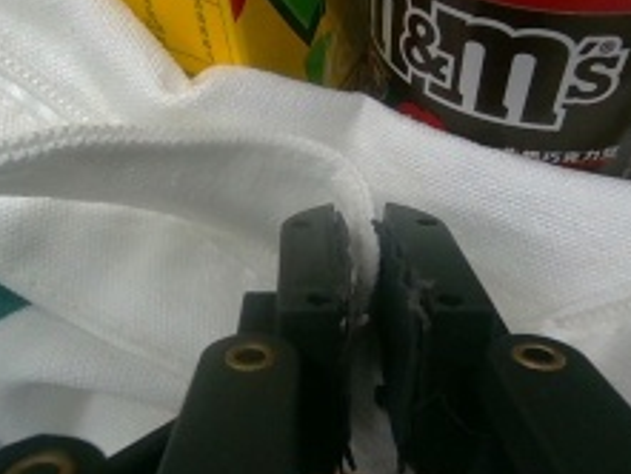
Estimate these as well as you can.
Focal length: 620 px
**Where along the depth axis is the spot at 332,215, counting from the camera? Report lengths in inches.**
3.5 in

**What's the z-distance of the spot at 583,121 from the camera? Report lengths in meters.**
0.103 m

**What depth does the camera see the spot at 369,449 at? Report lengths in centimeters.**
9.0 cm

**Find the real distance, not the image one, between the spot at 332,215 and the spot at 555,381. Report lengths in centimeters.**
3.8 cm

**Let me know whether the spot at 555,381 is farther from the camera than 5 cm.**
yep

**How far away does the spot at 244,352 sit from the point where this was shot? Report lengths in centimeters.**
6.8 cm

